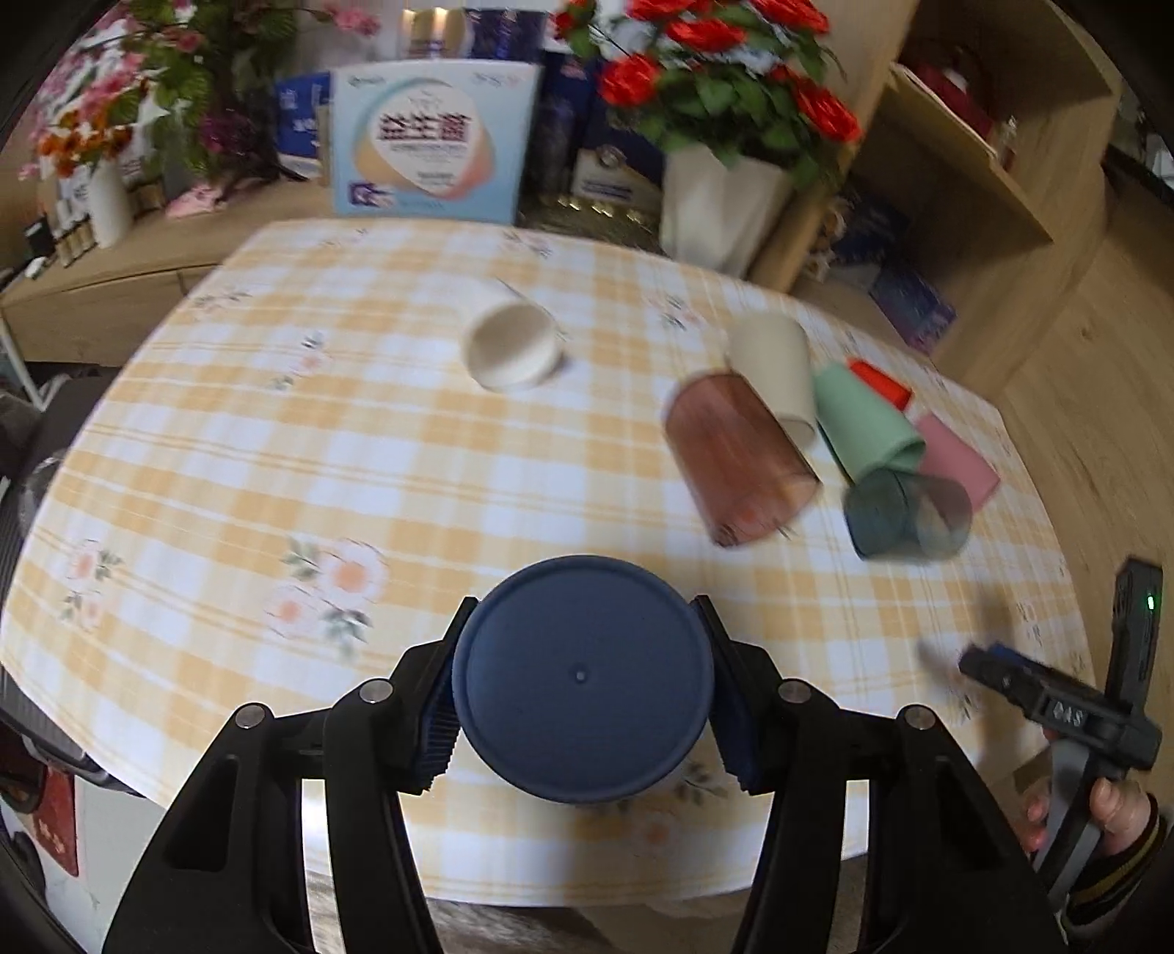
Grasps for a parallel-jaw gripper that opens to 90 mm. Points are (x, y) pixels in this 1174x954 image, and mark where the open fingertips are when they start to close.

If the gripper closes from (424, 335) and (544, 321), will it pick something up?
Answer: Yes

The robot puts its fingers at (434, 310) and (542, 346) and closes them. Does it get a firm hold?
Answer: No

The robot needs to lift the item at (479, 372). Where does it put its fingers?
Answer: [[446, 335], [569, 343]]

